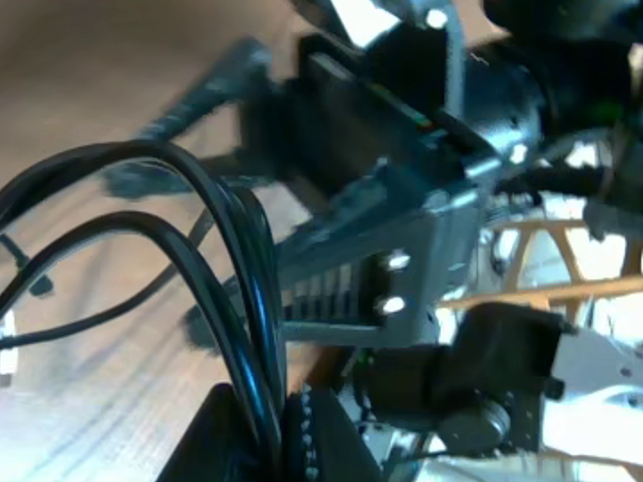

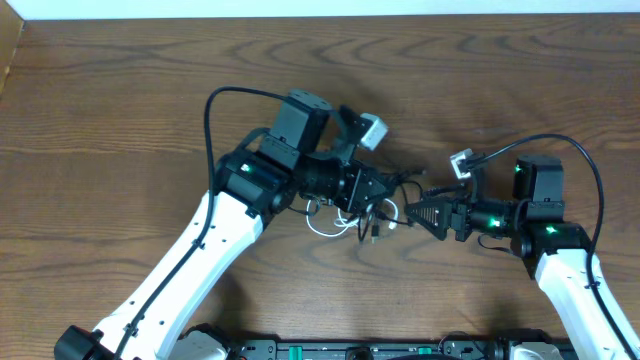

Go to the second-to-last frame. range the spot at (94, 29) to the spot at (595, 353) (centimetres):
36.5
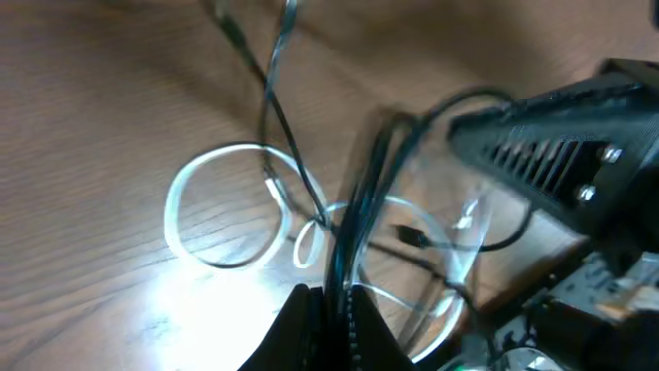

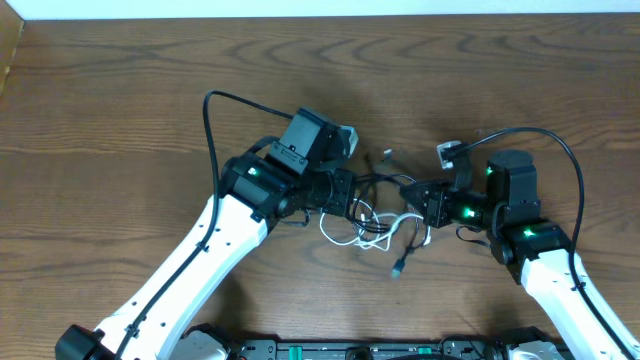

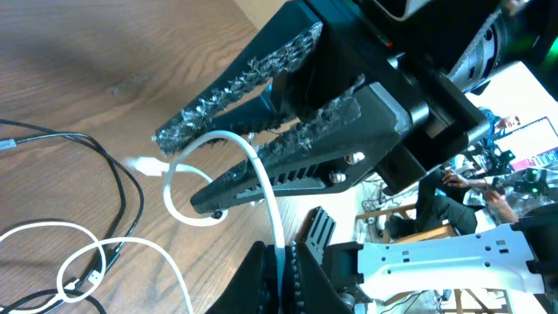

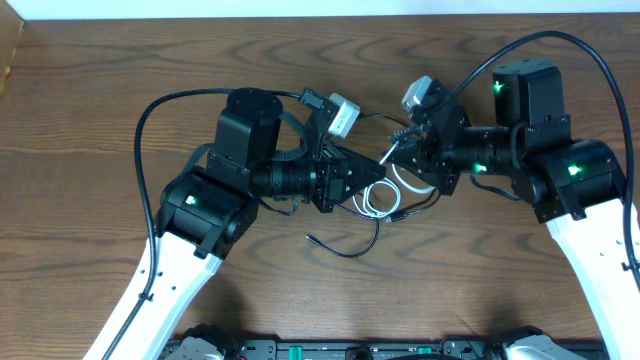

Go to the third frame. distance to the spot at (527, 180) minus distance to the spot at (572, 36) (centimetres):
-26.0
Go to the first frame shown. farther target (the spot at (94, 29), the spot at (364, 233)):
spot at (94, 29)
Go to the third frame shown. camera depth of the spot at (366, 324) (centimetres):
7.0
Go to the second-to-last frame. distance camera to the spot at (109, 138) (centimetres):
41.5
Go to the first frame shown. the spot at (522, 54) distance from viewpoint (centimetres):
21.8
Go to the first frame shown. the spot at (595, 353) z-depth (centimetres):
35.6
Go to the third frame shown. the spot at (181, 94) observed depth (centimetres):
24.5
